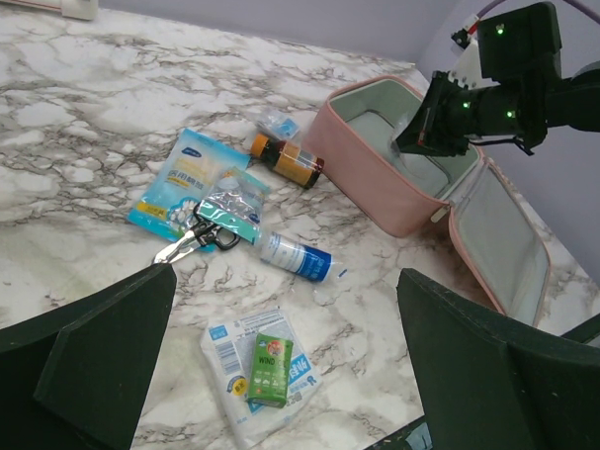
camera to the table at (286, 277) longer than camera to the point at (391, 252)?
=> No.
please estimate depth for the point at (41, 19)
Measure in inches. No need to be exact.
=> That's 21 inches.
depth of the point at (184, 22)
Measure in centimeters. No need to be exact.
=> Approximately 69 centimeters.
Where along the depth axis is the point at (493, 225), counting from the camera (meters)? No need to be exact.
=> 0.58 meters.
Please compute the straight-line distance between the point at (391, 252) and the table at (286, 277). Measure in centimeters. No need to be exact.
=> Somewhere around 18 centimeters.
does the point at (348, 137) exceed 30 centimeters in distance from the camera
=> Yes.
